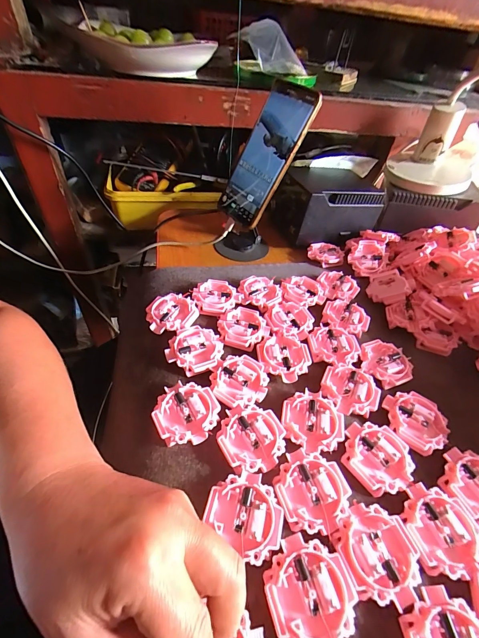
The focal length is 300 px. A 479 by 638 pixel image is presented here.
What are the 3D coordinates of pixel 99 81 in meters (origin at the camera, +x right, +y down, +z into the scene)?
(-0.184, -0.313, 0.400)

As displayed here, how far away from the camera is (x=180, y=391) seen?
10.41 inches

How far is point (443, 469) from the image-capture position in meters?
0.247

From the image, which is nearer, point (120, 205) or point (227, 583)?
point (227, 583)

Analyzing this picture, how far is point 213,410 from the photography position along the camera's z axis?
10.04 inches

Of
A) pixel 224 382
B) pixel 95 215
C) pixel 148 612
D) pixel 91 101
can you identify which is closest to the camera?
pixel 148 612

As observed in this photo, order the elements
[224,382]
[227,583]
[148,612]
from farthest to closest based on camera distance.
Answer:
[224,382] → [227,583] → [148,612]

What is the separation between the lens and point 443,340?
1.124ft

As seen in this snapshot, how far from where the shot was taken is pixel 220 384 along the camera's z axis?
0.275 m

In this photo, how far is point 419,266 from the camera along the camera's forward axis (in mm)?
414

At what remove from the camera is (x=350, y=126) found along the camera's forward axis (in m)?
0.512

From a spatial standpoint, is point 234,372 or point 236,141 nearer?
point 234,372

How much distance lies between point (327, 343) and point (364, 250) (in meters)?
0.186

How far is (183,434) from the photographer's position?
0.778 feet

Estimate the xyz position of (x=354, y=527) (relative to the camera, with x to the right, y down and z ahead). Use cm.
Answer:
(7.9, 14.4, 21.0)

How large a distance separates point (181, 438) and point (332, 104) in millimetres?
531

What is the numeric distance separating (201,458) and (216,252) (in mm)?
292

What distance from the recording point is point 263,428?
248mm

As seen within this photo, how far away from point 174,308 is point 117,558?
0.758 feet

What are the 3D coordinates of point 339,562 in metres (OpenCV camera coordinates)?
(0.064, 0.157, 0.195)

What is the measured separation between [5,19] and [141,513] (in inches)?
21.35

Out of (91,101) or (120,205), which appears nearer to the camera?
(91,101)

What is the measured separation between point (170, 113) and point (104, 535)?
0.486 metres
